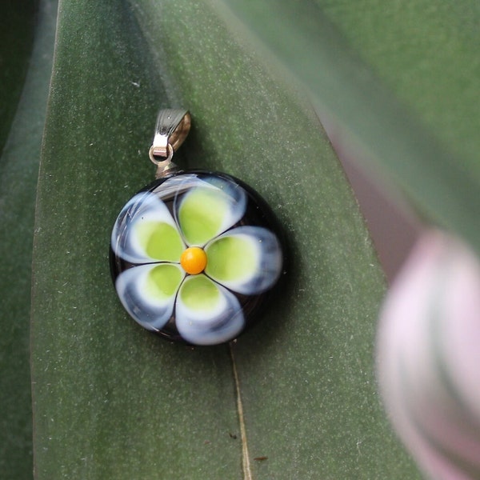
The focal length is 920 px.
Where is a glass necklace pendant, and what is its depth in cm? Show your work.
Location: (194, 249)
Endpoints: (167, 110), (212, 343)
Size in pixels = √((212 − 167)² + (343 − 110)²) = 237 px
Real size ≈ 3.1 cm
Depth = focal length × real size ÷ size in pixels = 920 × 3.1 ÷ 237 = 12.0 cm
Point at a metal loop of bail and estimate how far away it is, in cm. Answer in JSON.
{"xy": [168, 139], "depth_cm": 11.9}
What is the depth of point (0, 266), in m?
0.139
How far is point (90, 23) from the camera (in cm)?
12.2
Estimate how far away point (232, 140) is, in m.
0.120
